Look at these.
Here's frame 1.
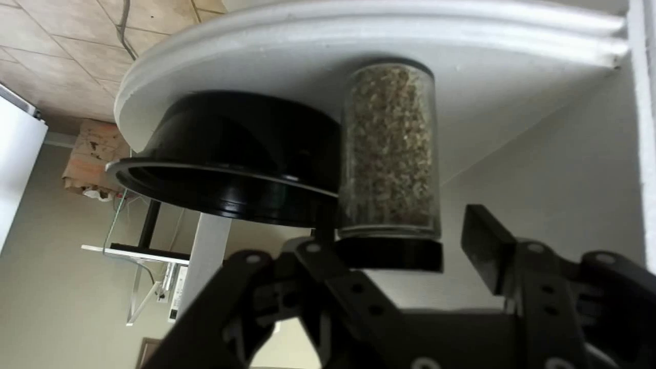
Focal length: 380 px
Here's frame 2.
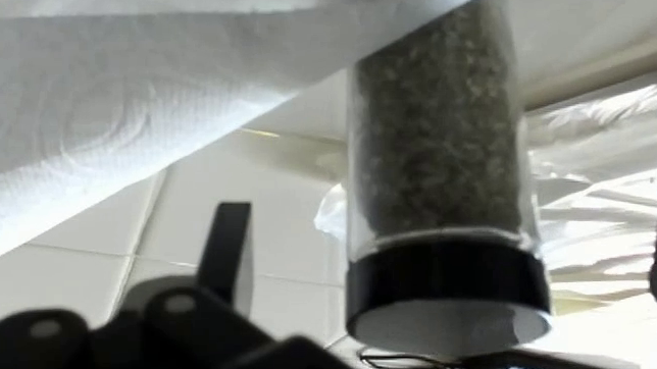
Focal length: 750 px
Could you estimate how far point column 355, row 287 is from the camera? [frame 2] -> Close to 15.9cm.
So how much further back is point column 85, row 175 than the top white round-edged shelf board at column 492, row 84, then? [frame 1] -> 207.5cm behind.
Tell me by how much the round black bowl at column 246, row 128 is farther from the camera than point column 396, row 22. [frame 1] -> Depth difference is 4.8cm.
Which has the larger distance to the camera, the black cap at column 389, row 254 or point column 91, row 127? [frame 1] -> point column 91, row 127
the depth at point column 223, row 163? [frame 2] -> Approximately 29.1cm.
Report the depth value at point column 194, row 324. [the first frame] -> 8.8cm from the camera.
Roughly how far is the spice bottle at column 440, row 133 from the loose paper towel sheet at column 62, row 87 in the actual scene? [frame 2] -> About 8.5cm.
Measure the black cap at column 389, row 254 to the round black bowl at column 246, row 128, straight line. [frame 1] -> About 10.9cm, straight-line.
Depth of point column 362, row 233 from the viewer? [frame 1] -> It's 14.9cm away.
